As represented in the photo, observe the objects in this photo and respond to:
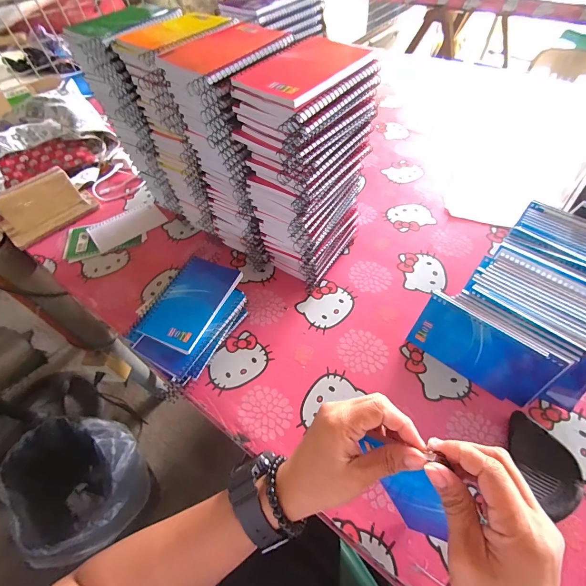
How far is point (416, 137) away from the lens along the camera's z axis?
72.3cm

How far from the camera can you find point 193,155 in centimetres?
41.7

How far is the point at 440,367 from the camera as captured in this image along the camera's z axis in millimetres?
406

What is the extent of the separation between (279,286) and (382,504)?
12.21 inches

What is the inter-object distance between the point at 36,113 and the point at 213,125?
65.0cm

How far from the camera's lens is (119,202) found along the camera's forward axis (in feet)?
2.114

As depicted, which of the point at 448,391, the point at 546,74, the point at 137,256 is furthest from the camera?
the point at 546,74

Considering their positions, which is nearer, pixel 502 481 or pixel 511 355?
pixel 502 481

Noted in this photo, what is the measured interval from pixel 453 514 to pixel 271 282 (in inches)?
14.52

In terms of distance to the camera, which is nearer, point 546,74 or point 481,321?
point 481,321

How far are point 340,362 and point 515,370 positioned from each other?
20.3 centimetres

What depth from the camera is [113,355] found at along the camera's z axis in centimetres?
89.5

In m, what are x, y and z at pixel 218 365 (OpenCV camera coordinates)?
(-0.101, 0.099, 0.429)

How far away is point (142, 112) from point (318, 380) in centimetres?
43.7

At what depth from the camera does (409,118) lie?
2.563 feet

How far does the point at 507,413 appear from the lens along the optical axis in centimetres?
36.3

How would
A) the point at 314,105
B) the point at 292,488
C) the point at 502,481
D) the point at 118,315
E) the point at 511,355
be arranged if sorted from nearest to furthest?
the point at 502,481, the point at 292,488, the point at 314,105, the point at 511,355, the point at 118,315

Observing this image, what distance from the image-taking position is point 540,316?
14.03 inches

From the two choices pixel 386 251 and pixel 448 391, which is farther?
pixel 386 251

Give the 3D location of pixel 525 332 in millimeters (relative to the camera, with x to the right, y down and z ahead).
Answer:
(262, 44, 346)

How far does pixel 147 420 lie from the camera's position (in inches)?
47.47

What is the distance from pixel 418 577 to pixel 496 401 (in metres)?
0.202

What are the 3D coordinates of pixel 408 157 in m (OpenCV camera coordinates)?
(0.258, -0.303, 0.681)
